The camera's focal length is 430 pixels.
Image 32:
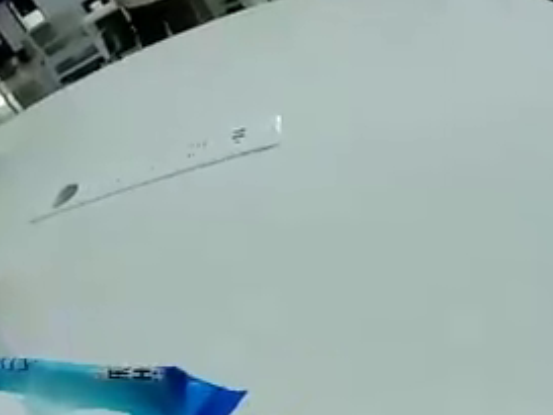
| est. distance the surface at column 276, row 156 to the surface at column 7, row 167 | 55.8 cm |
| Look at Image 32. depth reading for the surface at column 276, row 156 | 35.1 cm |
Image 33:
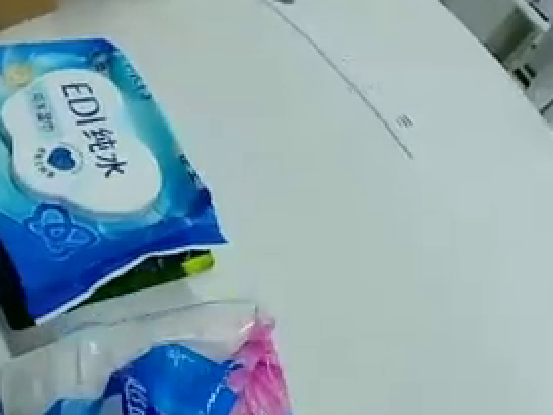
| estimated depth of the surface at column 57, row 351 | 8.9 cm |
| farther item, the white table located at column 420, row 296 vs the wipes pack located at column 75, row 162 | the white table |
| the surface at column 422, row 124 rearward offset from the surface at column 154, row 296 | 23.4 cm |
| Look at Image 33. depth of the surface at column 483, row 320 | 33.5 cm |
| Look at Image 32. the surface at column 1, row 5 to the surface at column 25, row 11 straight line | 35.0 cm |
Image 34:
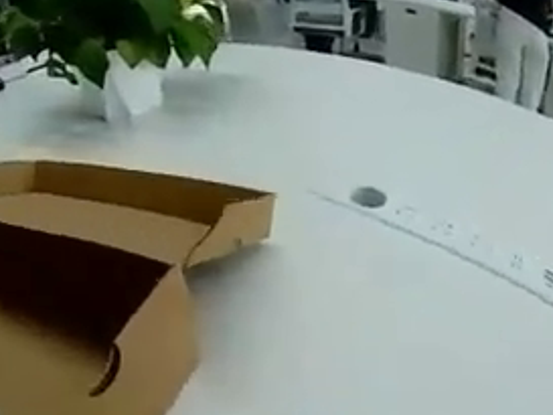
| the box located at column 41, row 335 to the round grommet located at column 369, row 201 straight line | 34.7 cm |
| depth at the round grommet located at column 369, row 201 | 45.6 cm |
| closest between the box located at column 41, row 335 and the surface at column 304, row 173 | the box located at column 41, row 335 |
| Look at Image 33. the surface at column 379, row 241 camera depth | 31.9 cm |
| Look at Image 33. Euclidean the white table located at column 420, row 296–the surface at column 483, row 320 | 8.1 cm |
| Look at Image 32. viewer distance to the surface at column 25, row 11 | 454.3 cm |
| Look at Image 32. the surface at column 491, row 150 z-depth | 28.2 cm |
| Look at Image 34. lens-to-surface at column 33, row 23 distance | 54.5 cm |
